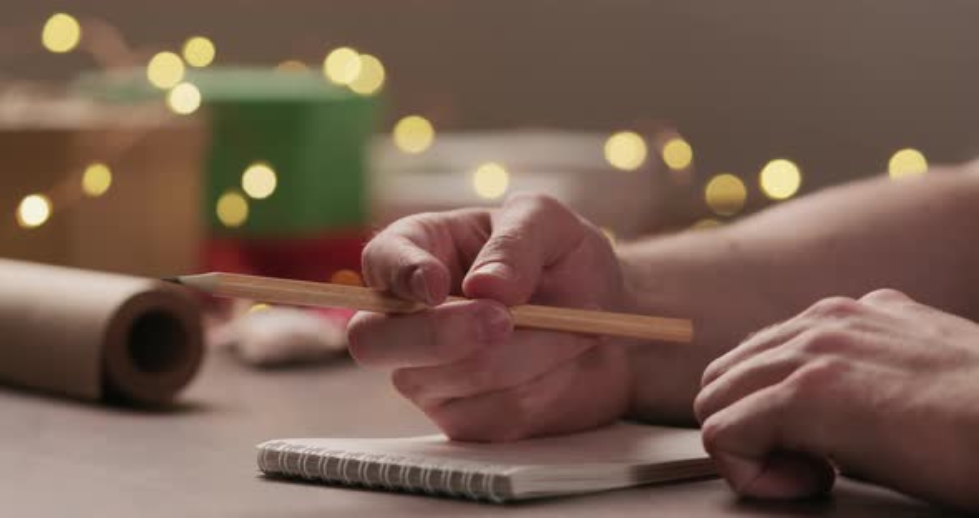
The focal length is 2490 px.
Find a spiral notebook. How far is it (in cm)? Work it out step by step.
Pixel: (496, 464)
Opposite edges: (261, 467), (709, 460)
Size in the image = sqrt((709 - 261)^2 + (467 - 460)^2) = 448 px
True size ≈ 15.0 cm
Distance from the camera = focal length * true size / size in the image = 2490 * 15.0 / 448 = 83.4 cm
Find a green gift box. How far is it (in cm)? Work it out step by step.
Pixel: (277, 143)
Opposite edges: (85, 77), (367, 190)
Size in the image = sqrt((367 - 85)^2 + (190 - 77)^2) = 304 px
True size ≈ 17.0 cm
Distance from the camera = focal length * true size / size in the image = 2490 * 17.0 / 304 = 139.2 cm
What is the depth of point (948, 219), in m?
1.003
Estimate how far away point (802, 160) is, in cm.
179.8
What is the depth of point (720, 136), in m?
1.826
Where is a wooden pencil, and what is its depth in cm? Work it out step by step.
Pixel: (404, 307)
Opposite edges: (170, 278), (692, 332)
Size in the image = sqrt((692 - 170)^2 + (332 - 278)^2) = 525 px
True size ≈ 17.6 cm
Distance from the camera = focal length * true size / size in the image = 2490 * 17.6 / 525 = 83.5 cm
